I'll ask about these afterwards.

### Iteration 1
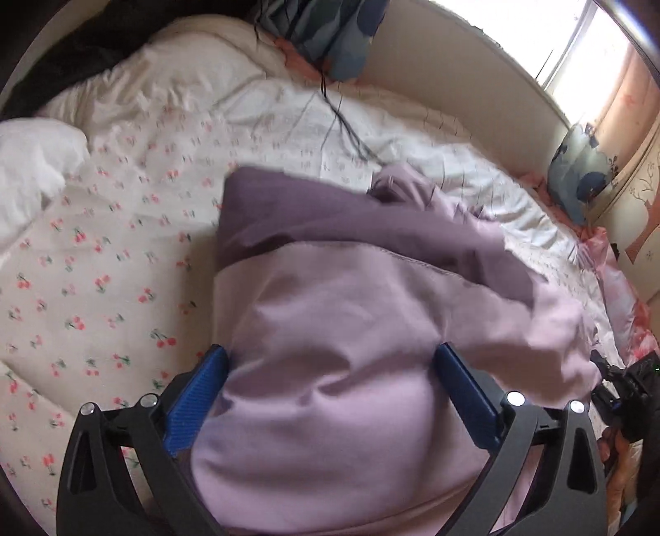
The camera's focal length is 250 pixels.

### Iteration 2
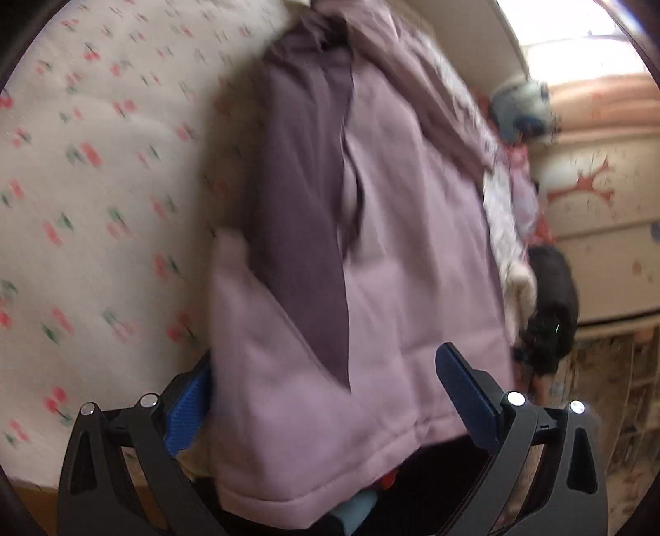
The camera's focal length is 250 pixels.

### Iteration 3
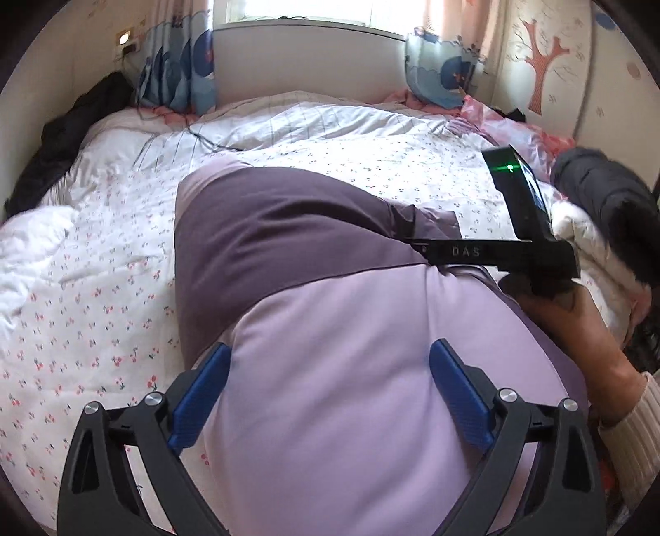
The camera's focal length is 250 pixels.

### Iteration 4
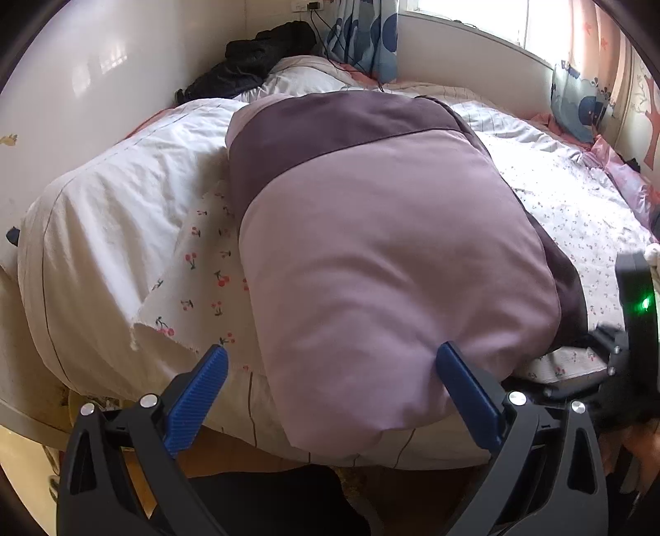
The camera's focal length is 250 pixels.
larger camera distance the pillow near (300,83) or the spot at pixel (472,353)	the pillow near (300,83)
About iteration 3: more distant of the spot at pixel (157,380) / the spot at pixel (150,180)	the spot at pixel (150,180)
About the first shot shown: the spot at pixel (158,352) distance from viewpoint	13 cm
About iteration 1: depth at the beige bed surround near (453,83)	59 cm
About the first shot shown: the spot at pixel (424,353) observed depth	11 cm
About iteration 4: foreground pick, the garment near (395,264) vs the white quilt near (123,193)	the garment
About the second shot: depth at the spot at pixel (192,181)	12 cm
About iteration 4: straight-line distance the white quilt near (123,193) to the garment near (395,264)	27 cm
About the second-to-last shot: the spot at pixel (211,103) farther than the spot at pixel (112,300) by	52 cm
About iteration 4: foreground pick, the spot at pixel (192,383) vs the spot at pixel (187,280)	the spot at pixel (192,383)
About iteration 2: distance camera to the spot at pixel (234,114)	14 cm
